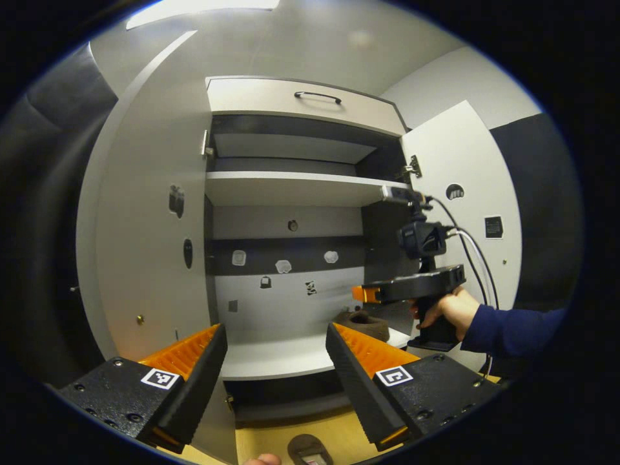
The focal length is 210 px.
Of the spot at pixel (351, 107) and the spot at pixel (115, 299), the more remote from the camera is the spot at pixel (351, 107).
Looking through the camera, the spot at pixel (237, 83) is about 0.323 meters away.
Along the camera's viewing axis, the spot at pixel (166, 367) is 0.062 meters out.
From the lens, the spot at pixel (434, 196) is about 0.375 meters away.
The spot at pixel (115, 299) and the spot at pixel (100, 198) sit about 0.055 meters from each other.
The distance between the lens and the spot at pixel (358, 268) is 0.678 meters.
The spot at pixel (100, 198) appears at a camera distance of 0.054 meters.
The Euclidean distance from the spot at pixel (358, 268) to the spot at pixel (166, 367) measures 0.661 meters.
